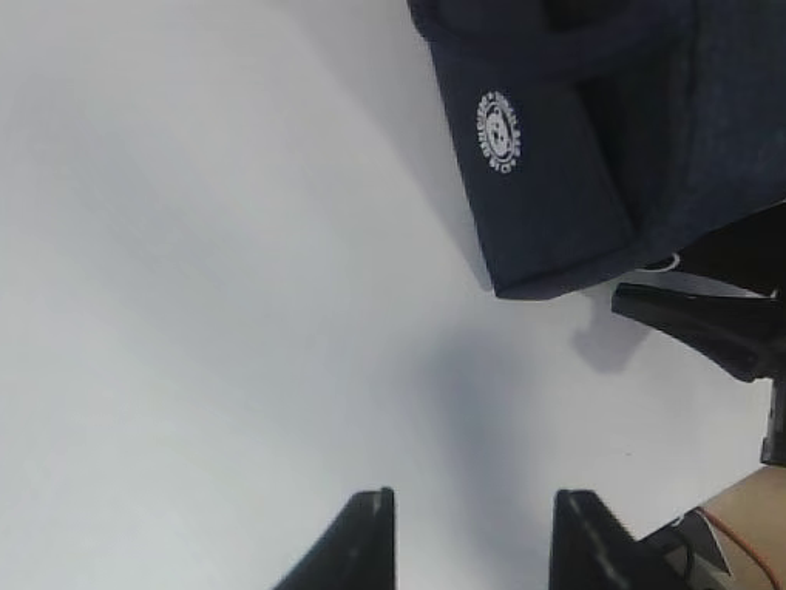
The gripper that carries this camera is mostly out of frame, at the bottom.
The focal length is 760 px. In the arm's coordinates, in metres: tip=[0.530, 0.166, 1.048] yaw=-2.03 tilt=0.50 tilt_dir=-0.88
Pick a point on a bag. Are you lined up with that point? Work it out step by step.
Bag: pixel (624, 127)
Going straight down, the gripper lands at: (356, 462)
Error right in the image ~ 0.076 m
Error up in the image ~ 0.120 m
Image right, in the arm's axes = (cos(yaw), sin(yaw)) = (cos(-2.03), sin(-2.03)) = (-0.443, -0.896)
Image up, in the arm's axes = (-sin(yaw), cos(yaw)) = (0.896, -0.443)
Move = error right * image right + error up * image up = 0.076 * (-0.443, -0.896) + 0.120 * (0.896, -0.443) = (0.074, -0.121) m
Target = tip + move = (0.530, 0.166) + (0.074, -0.121) = (0.604, 0.045) m
Length of the move = sqrt(0.074**2 + (-0.121)**2) = 0.142 m
Lined up (within 0.02 m)? 0.142 >= 0.02, so no
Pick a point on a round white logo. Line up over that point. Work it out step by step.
Round white logo: pixel (498, 124)
Going straight down, the gripper lands at: (356, 462)
Error right in the image ~ 0.053 m
Error up in the image ~ 0.148 m
Image right, in the arm's axes = (cos(yaw), sin(yaw)) = (cos(-2.03), sin(-2.03)) = (-0.443, -0.896)
Image up, in the arm's axes = (-sin(yaw), cos(yaw)) = (0.896, -0.443)
Move = error right * image right + error up * image up = 0.053 * (-0.443, -0.896) + 0.148 * (0.896, -0.443) = (0.109, -0.113) m
Target = tip + move = (0.530, 0.166) + (0.109, -0.113) = (0.639, 0.053) m
Length of the move = sqrt(0.109**2 + (-0.113)**2) = 0.157 m
Lined up to begin with (within 0.02 m)? 0.157 >= 0.02, so no
